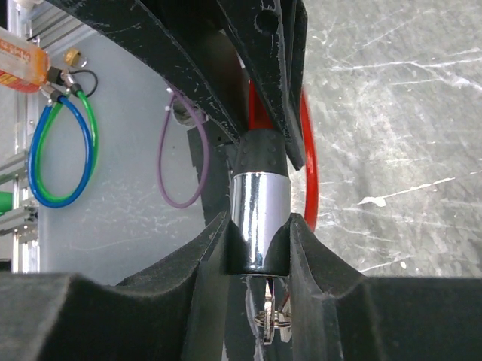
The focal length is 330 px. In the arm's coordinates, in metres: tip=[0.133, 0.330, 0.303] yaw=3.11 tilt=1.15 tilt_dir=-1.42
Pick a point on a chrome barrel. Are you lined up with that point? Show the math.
Chrome barrel: at (257, 218)
Where the gripper would land if lowered straight down: (360, 244)
Gap right in the picture: about 0.009 m, after correcting for the viewing angle (in raw pixels, the point is left of the landing spot)
Gap up in the picture: about -0.003 m
Picture right, in the arm's axes = (cos(yaw), sin(yaw)) = (cos(3.11), sin(3.11)) = (-1.000, 0.032)
Picture up, in the arm's axes = (-sin(yaw), cos(yaw)) = (-0.032, -1.000)
Move = gap right * picture right + gap up * picture up = 0.009 * (-1.000, 0.032) + (-0.003) * (-0.032, -1.000) = (-0.009, 0.003) m
Target = tip + move = (0.133, 0.330) + (-0.009, 0.003) = (0.124, 0.333) m
Distance to move = sqrt((-0.009)^2 + 0.003^2) = 0.009 m
Lined up (within 0.02 m)? 0.009 < 0.02, so yes
